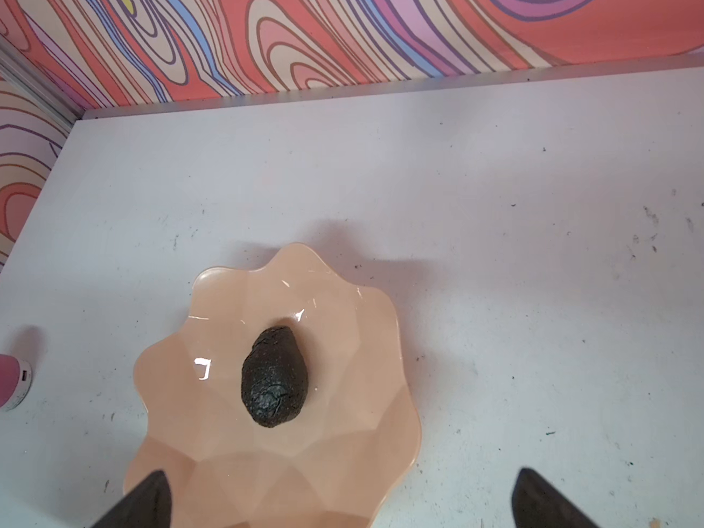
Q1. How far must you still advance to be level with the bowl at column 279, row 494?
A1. I'd say 5.5 inches.

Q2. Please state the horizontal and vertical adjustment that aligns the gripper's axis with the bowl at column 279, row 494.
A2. Move the gripper 1.9 inches left and 8.0 inches down.

